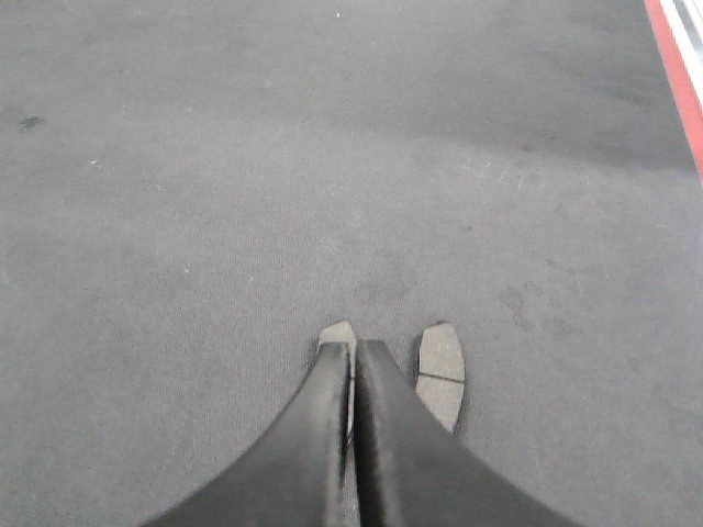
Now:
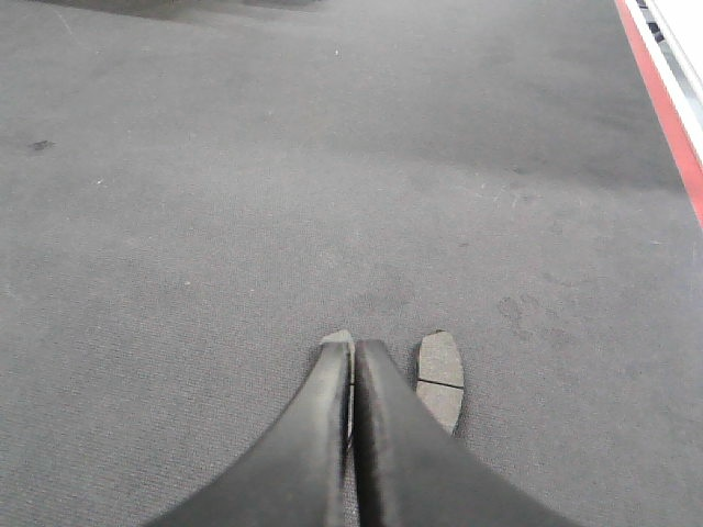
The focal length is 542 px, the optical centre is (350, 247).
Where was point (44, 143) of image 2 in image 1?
[35, 119]
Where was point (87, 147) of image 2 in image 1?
[80, 123]
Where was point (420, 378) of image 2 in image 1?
[420, 371]
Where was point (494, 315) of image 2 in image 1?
[497, 304]
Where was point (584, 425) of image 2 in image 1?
[584, 419]
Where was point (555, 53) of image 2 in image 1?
[566, 16]
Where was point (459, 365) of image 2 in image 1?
[460, 358]
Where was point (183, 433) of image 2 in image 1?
[185, 427]
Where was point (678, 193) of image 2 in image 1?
[688, 172]
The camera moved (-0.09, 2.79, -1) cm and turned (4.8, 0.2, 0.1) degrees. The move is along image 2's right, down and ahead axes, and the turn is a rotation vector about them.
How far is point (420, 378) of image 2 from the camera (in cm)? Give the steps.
Same point in image 1: (420, 371)
Lens distortion: small
Corrected for the turn = (420, 371) rotated by (-4.8, -0.2, -0.1) degrees = (420, 420)
Shift in y = 420 - 378 = 42 px
Pixels from centre = 420 - 247 = 173 px
Depth = (focal length · move down - pixels from centre · move ahead) / shift = (542 · 2.79 - 173 · (-1)) / 42 = (1512.18 - (-173)) / 42 = 1685.18 / 42 = 40.1 cm
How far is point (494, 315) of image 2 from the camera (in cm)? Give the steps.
Same point in image 1: (497, 304)
Lens distortion: small
Corrected for the turn = (497, 304) rotated by (-4.8, -0.2, -0.1) degrees = (497, 350)
Shift in y = 350 - 315 = 35 px
Pixels from centre = 350 - 247 = 103 px
Depth = (focal length · move down - pixels from centre · move ahead) / shift = (542 · 2.79 - 103 · (-1)) / 35 = (1512.18 - (-103)) / 35 = 1615.18 / 35 = 46.1 cm
